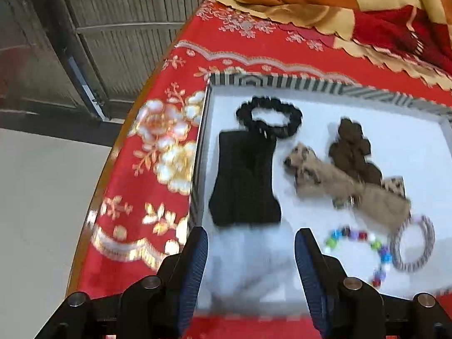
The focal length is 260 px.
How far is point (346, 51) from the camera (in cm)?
34.3
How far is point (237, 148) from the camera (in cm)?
20.5
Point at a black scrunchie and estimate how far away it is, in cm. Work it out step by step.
Pixel: (244, 113)
Opposite edges: (241, 105), (298, 129)
Apparent size = √((298 - 241)² + (129 - 105)²) = 62 px
Physical size ≈ 6.3 cm
Depth = focal length · physical size / apparent size = 260 · 6.3 / 62 = 26.4 cm
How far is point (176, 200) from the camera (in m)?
0.228
